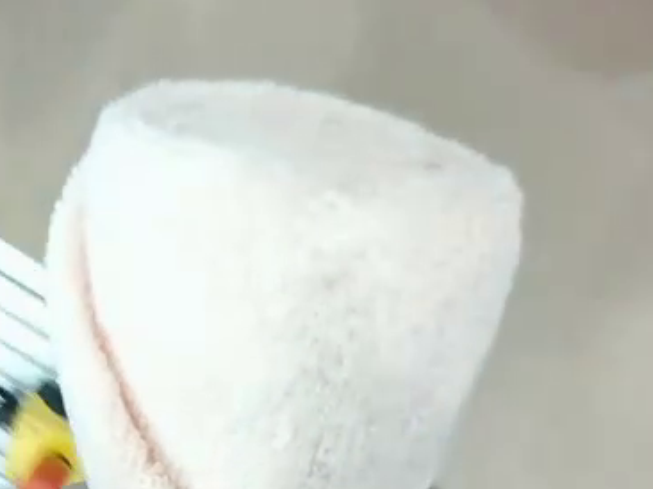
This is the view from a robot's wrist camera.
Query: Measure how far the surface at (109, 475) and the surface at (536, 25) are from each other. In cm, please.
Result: It's about 25.4 cm.
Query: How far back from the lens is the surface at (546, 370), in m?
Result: About 0.338 m from the camera.
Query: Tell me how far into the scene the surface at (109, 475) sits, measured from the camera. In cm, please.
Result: Maybe 9.2 cm.
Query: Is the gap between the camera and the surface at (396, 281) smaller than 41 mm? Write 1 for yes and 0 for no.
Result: 0
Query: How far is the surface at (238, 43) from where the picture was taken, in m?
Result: About 0.268 m.
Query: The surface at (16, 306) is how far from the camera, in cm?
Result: Depth: 47.0 cm.
